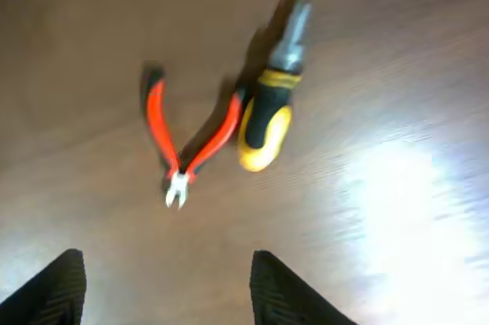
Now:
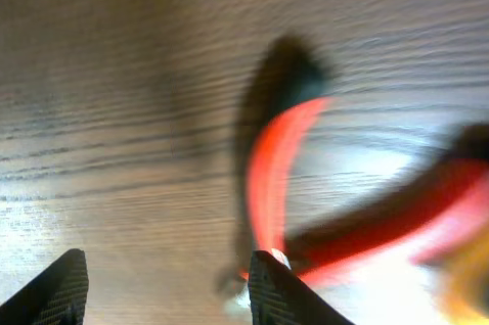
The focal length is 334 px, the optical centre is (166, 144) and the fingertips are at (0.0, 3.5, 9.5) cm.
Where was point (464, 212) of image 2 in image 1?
[232, 117]
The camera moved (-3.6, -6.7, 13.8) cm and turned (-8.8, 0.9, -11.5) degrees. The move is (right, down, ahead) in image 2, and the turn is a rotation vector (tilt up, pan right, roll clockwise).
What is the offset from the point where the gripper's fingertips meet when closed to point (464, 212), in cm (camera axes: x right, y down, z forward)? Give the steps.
In image 1: (232, 117)
Lens distortion: small
Without the rotation = (232, 117) rotated by (8.8, -0.9, 11.5) degrees = (237, 78)
Shift in x = 237 − 464 = -227 px
Pixels from centre = 237 − 166 = 71 px
Depth = (focal length × move right − pixels from centre × move ahead) ÷ shift = (334 × (-3.6) − 71 × 13.8) ÷ (-227) = (-1202.4 − 979.8) ÷ (-227) = -2182.2 ÷ (-227) = 9.6 cm
Right of the camera = (x − centre x) × depth ÷ focal length = (464 − 166) × 9.6 ÷ 334 = 8.6 cm
Down from the camera = (y − centre y) × depth ÷ focal length = (212 − 144) × 9.6 ÷ 334 = 2.0 cm
From the fingertips = (right, down, depth) − fingertips = (8.6, 2.0, 9.6) − (0.0, 3.5, 9.5) = (8.6, -1.5, 0.1) cm
Between the fingers? no
